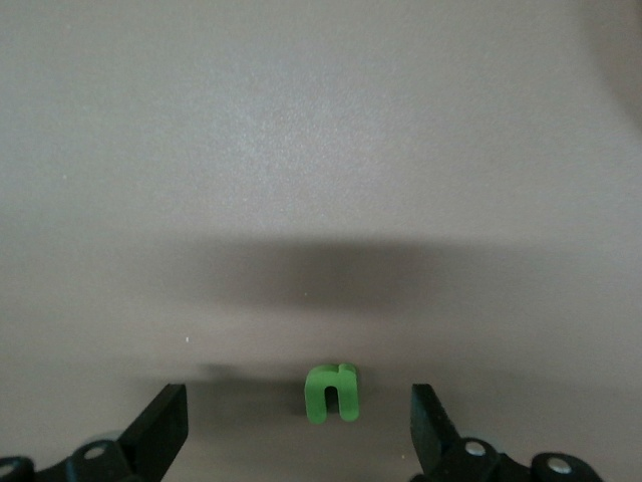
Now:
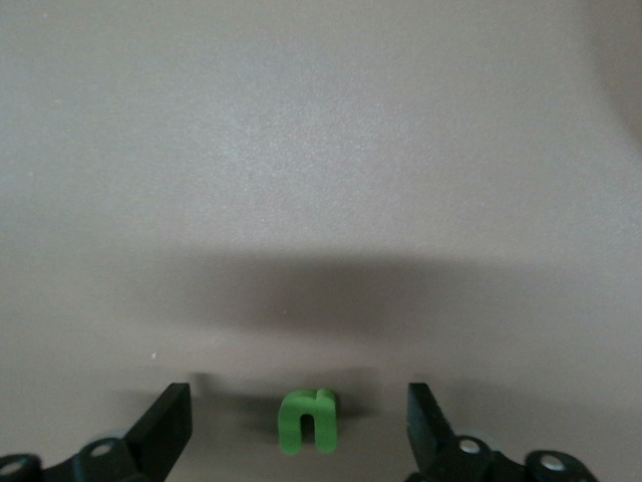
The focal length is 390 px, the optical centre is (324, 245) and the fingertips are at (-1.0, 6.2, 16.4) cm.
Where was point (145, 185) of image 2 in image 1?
[171, 182]
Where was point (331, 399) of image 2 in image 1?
[352, 372]
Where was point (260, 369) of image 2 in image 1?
[285, 347]
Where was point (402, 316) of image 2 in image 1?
[415, 293]
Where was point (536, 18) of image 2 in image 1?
[532, 4]
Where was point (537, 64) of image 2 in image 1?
[534, 49]
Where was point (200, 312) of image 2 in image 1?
[227, 298]
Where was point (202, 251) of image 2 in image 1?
[226, 241]
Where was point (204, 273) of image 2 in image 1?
[229, 261]
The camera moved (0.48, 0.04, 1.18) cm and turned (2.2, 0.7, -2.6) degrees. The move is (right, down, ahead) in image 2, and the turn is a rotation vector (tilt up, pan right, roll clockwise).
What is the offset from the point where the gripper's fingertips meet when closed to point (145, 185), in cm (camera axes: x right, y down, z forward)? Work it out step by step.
In image 1: (171, 182)
Lens distortion: small
Corrected for the turn = (171, 182) rotated by (-2.2, -0.7, 2.6) degrees = (169, 190)
Shift in x = 169 - 145 = 24 px
Pixels from centre = 169 - 324 = -155 px
Depth = (focal length * move right - pixels from centre * move ahead) / shift = (390 * 0.48 - (-155) * 1.18) / 24 = (187.2 - (-182.9)) / 24 = 370.1 / 24 = 15.4 cm
Right of the camera = (x - centre x) * depth / focal length = (145 - 324) * 15.4 / 390 = -7.1 cm
Down from the camera = (y - centre y) * depth / focal length = (185 - 245) * 15.4 / 390 = -2.4 cm
From the fingertips = (right, down, depth) - fingertips = (-7.1, -2.4, 15.4) - (-1.0, 6.2, 16.4) = (-6.1, -8.6, -1.0) cm
Between the fingers? no
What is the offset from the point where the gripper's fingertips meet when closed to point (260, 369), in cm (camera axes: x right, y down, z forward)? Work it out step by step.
In image 1: (285, 347)
Lens distortion: small
Corrected for the turn = (285, 347) rotated by (-2.2, -0.7, 2.6) degrees = (275, 361)
Shift in x = 275 - 260 = 15 px
Pixels from centre = 275 - 324 = -49 px
Depth = (focal length * move right - pixels from centre * move ahead) / shift = (390 * 0.48 - (-49) * 1.18) / 15 = (187.2 - (-57.82)) / 15 = 245.02 / 15 = 16.3 cm
Right of the camera = (x - centre x) * depth / focal length = (260 - 324) * 16.3 / 390 = -2.7 cm
Down from the camera = (y - centre y) * depth / focal length = (369 - 245) * 16.3 / 390 = 5.2 cm
From the fingertips = (right, down, depth) - fingertips = (-2.7, 5.2, 16.3) - (-1.0, 6.2, 16.4) = (-1.7, -1.0, -0.1) cm
Between the fingers? maybe
